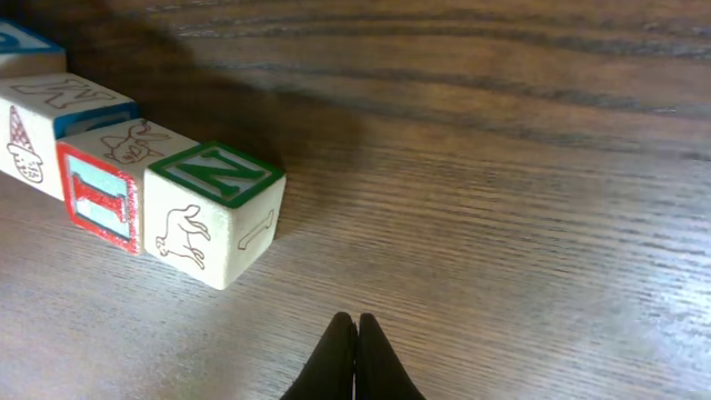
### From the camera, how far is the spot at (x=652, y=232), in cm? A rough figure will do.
About 9 centimeters.

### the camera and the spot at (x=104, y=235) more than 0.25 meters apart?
No.

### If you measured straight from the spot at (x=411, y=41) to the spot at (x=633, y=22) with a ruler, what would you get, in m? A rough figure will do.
About 0.05 meters.

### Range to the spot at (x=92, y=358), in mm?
About 225 millimeters.

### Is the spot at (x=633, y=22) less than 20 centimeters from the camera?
Yes.

